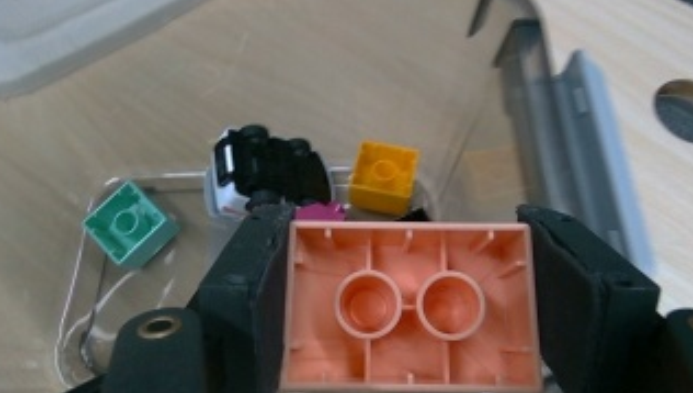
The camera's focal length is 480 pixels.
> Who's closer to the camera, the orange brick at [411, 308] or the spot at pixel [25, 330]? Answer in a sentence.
Of the spot at pixel [25, 330] and the orange brick at [411, 308], the one nearer the lens is the orange brick at [411, 308].
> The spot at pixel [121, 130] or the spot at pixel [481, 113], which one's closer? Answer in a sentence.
Weighing the spot at pixel [481, 113] against the spot at pixel [121, 130] for camera distance, the nearer is the spot at pixel [481, 113].
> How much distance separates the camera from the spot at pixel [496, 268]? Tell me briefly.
The spot at pixel [496, 268] sits 87 millimetres from the camera.
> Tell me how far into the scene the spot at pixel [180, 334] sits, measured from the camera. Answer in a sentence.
The spot at pixel [180, 334] is at a depth of 64 millimetres.
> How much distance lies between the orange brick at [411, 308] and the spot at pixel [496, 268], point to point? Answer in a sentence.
Going straight from the orange brick at [411, 308] to the spot at pixel [496, 268] covers 18 millimetres.
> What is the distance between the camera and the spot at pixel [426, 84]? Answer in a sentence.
In camera coordinates, the spot at pixel [426, 84] has a depth of 308 millimetres.
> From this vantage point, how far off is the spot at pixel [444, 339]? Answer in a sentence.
In this image, the depth of the spot at pixel [444, 339] is roughly 80 millimetres.
